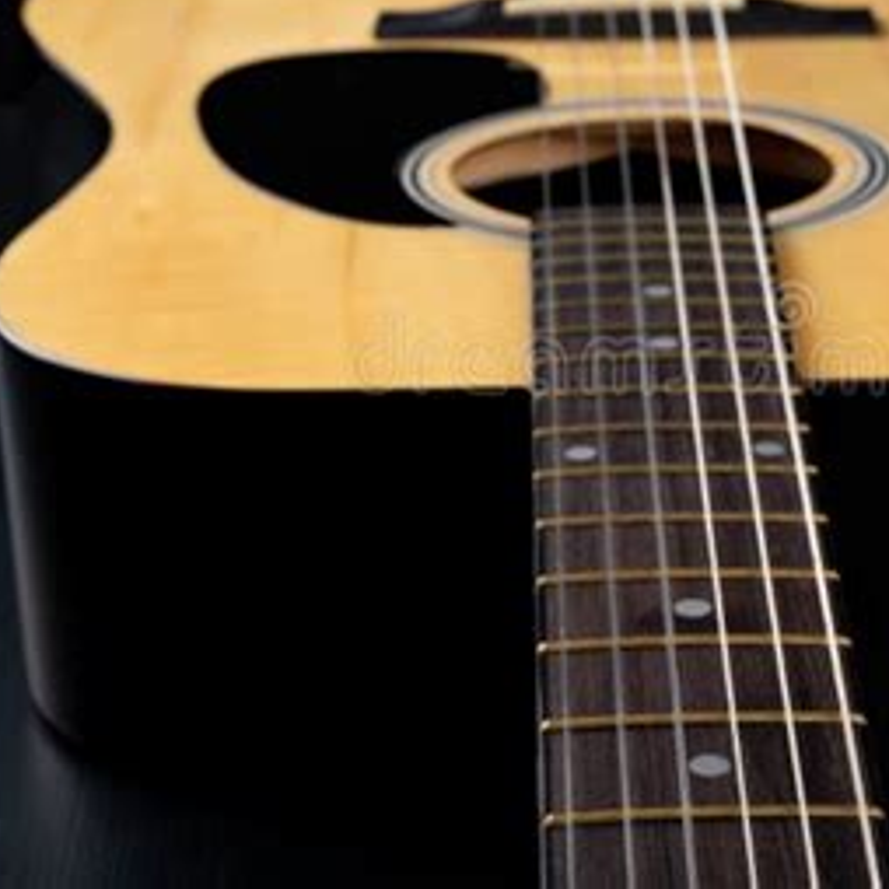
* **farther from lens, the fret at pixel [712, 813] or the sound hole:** the sound hole
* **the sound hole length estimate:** 9cm
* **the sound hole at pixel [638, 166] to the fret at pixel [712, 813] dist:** 35cm
